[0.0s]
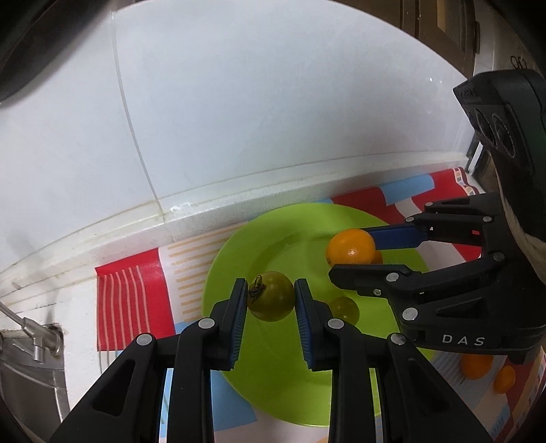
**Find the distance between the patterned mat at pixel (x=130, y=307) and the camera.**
About 161 millimeters

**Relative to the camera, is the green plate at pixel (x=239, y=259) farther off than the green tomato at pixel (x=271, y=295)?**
Yes

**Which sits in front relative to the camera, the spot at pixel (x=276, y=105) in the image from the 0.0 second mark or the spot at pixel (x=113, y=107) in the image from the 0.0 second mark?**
The spot at pixel (x=113, y=107) in the image from the 0.0 second mark

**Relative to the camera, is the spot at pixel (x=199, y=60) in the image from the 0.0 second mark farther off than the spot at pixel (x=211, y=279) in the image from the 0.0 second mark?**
No

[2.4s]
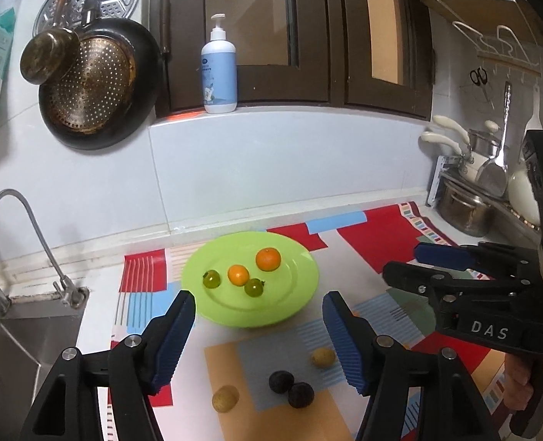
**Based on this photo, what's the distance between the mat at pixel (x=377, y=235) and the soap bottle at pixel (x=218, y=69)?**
About 455 millimeters

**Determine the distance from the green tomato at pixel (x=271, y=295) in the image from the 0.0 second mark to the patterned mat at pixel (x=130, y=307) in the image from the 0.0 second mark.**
About 153 millimeters

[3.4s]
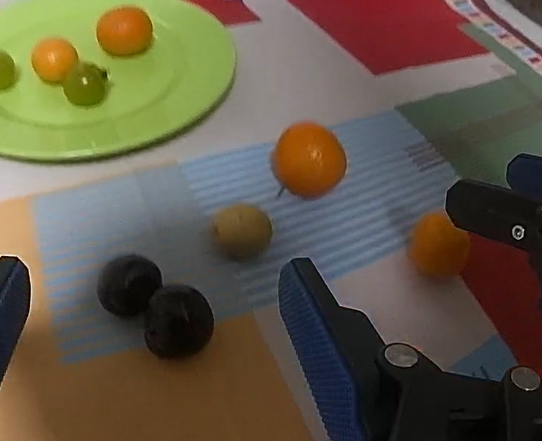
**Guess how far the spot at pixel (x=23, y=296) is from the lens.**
About 102 millimeters

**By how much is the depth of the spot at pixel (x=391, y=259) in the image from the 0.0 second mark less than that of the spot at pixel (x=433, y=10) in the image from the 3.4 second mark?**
270 millimeters

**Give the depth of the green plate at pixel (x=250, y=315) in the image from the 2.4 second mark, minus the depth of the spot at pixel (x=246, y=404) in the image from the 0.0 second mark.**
184 millimeters

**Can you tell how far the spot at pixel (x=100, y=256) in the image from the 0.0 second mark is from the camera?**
About 176 millimeters

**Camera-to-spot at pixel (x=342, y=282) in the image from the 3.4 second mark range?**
About 226 millimeters

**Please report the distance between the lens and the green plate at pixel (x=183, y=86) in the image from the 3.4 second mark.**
About 288 millimeters

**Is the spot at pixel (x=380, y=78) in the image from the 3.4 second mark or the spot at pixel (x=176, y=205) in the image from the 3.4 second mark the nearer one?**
The spot at pixel (x=176, y=205) in the image from the 3.4 second mark

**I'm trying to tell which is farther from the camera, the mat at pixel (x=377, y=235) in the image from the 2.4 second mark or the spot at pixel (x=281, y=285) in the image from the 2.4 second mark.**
The mat at pixel (x=377, y=235) in the image from the 2.4 second mark

